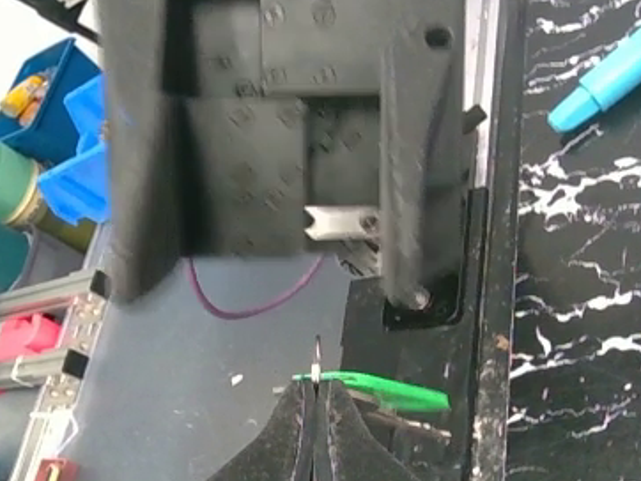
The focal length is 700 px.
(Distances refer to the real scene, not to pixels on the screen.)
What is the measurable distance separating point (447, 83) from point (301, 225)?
0.064m

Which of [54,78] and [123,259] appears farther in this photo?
[54,78]

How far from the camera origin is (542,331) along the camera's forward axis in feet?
1.615

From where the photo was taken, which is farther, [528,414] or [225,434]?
[225,434]

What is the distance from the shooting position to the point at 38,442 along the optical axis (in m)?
0.810

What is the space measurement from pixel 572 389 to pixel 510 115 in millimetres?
264

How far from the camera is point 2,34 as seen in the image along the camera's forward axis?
252.3cm

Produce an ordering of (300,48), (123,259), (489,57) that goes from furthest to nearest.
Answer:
(489,57) > (300,48) > (123,259)

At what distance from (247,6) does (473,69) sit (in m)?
0.499

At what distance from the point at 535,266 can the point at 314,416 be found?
44.1 centimetres

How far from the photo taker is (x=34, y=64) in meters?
2.487

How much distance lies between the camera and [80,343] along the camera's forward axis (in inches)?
33.47

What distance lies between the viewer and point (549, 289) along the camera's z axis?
1.664 feet

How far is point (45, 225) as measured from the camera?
2.253 meters

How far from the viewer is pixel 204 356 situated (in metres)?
0.703

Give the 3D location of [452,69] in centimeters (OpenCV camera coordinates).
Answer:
(3.6, -4.6, 19.1)

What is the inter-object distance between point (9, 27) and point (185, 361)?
224.4 cm

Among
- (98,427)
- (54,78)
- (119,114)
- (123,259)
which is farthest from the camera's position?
(54,78)

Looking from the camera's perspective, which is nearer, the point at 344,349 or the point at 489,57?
the point at 344,349

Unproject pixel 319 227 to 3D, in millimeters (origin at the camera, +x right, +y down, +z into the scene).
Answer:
(0, -4, 223)

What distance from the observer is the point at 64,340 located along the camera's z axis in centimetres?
87.8

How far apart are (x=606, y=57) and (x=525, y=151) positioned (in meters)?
0.093

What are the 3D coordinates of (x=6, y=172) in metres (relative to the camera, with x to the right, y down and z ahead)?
(-0.989, -0.212, 2.210)
